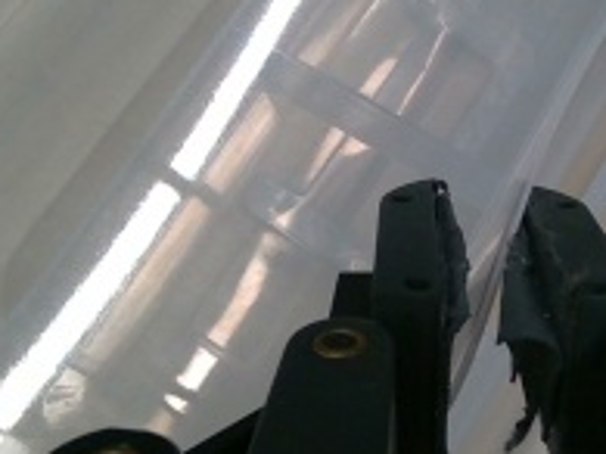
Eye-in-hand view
The distance from the camera to point (601, 405) is 76 millimeters.
The distance from the camera to point (110, 60) is 321 millimeters.
The distance from the camera to point (542, 60) is 283 millimeters.
The distance from the camera to point (601, 281) is 77 millimeters.
The distance from the camera to point (17, 234) is 304 millimeters.
The distance from the camera to point (318, 343) is 75 millimeters.
The depth of point (32, 107) is 321 millimeters.
